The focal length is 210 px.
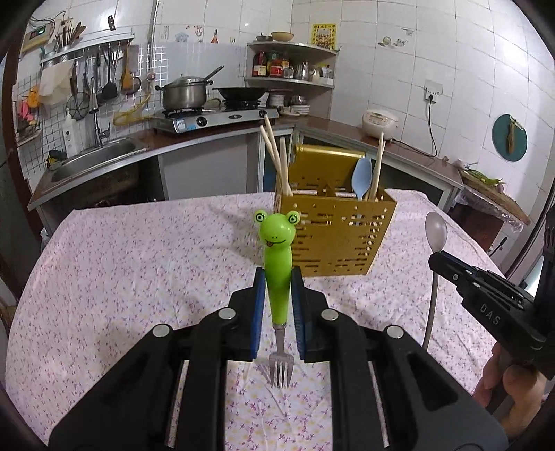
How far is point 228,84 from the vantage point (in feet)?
4.637

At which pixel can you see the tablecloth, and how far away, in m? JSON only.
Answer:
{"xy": [139, 264], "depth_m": 0.276}

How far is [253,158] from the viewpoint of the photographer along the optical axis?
1.255 m

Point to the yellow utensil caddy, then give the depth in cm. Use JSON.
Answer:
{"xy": [335, 231], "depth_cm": 26.1}

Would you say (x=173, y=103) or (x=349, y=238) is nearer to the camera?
(x=349, y=238)

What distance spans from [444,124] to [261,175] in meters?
1.408

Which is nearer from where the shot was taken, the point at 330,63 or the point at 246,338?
the point at 246,338

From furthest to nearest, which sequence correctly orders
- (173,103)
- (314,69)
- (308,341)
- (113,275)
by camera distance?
(314,69) → (173,103) → (113,275) → (308,341)

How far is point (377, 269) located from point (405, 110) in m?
1.541

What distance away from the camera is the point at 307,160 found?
0.928 feet

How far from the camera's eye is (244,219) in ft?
1.301

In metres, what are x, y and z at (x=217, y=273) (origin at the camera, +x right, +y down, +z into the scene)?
(-0.084, 0.073, 0.288)

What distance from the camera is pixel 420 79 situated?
1050 millimetres

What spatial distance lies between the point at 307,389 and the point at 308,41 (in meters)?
2.257

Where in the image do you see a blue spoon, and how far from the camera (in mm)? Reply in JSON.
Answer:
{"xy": [361, 176], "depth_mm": 292}

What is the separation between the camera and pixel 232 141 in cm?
111.0

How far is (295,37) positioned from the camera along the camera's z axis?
4.916 ft

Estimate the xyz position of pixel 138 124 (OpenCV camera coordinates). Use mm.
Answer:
(-868, -607, 1037)

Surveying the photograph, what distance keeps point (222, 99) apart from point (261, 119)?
45.0cm

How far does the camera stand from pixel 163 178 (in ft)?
2.725
